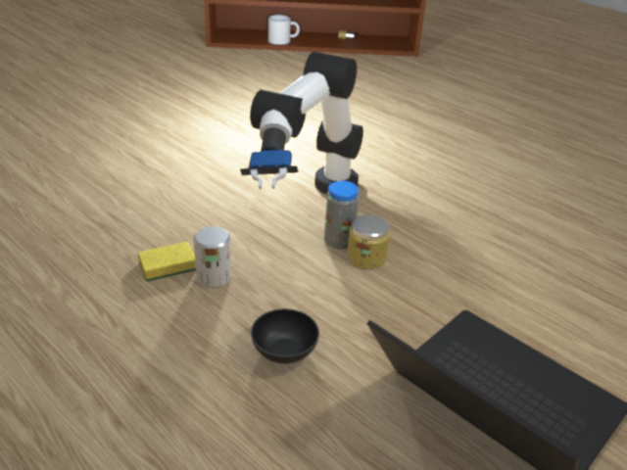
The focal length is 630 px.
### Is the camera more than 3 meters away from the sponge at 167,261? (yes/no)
No

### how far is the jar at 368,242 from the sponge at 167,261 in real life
About 0.43 meters, straight-line.

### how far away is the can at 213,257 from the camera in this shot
Maybe 1.27 meters.

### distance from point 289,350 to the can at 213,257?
approx 0.25 meters

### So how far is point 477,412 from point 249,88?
Best guess: 1.53 meters.

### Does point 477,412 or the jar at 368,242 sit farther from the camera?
The jar at 368,242 is the farther one.

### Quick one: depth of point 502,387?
Maybe 1.12 meters.

